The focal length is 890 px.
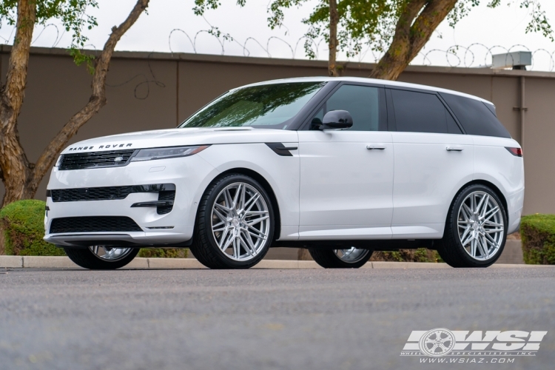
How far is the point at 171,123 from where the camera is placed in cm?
1741

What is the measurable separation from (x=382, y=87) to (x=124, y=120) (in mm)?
8802

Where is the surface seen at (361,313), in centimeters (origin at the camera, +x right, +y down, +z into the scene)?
(38, 58, 406)

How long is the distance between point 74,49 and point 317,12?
16.2 feet

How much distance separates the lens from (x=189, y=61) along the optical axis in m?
17.6

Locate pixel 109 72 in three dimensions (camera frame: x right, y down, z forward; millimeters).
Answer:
(-3212, -2162, 17141)

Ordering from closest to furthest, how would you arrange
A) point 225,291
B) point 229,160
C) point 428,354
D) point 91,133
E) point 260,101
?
point 428,354, point 225,291, point 229,160, point 260,101, point 91,133

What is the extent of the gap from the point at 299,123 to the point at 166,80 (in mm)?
9475

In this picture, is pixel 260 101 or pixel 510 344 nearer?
pixel 510 344

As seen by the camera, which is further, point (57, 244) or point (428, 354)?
point (57, 244)

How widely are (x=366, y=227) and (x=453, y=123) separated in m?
1.93

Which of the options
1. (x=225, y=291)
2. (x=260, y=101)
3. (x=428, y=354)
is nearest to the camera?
(x=428, y=354)

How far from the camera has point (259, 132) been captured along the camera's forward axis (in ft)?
26.2

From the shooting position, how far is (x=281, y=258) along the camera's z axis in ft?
57.5

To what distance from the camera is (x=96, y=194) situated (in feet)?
25.4

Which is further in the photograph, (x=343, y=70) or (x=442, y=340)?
(x=343, y=70)

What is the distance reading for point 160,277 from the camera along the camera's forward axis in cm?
659

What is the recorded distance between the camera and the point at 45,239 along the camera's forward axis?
827cm

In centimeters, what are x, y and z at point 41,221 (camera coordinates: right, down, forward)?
(-306, 47, 1156)

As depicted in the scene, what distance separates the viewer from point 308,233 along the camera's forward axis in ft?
27.2

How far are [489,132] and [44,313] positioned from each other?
23.5ft

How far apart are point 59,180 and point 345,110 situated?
281 centimetres

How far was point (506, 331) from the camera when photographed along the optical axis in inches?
138
